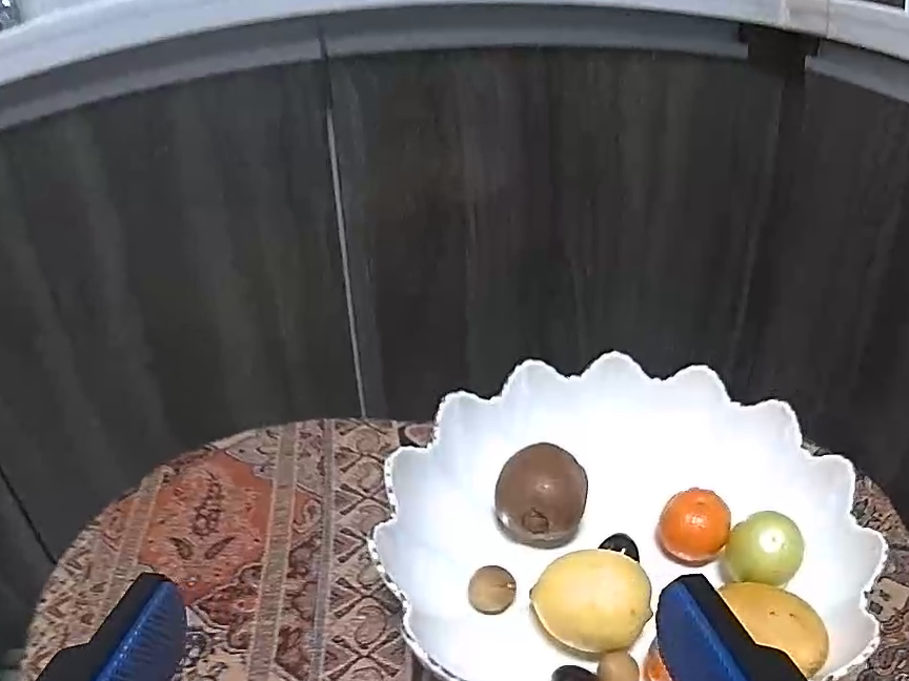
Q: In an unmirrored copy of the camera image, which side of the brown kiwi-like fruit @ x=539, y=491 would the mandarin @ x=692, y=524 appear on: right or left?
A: right
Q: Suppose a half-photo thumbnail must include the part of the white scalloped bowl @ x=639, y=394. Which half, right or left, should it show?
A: right
